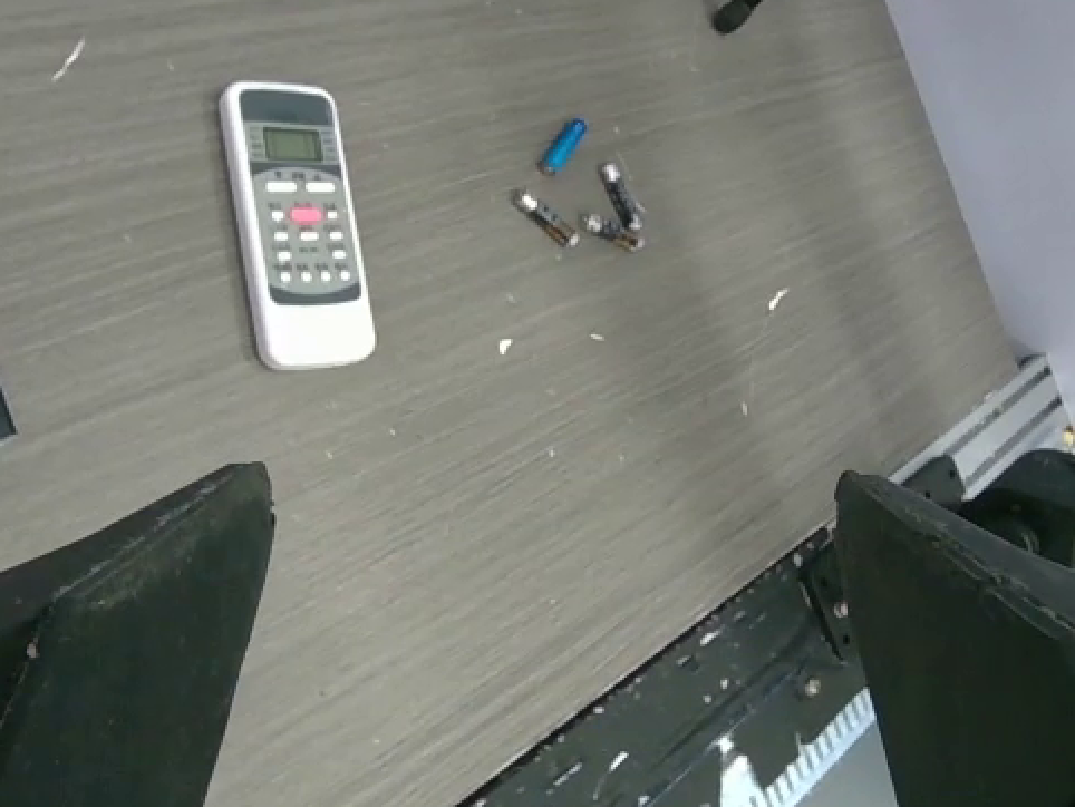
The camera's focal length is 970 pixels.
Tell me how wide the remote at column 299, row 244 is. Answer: 53 mm
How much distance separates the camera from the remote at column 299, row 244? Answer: 439 mm
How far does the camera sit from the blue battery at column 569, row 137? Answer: 566 mm
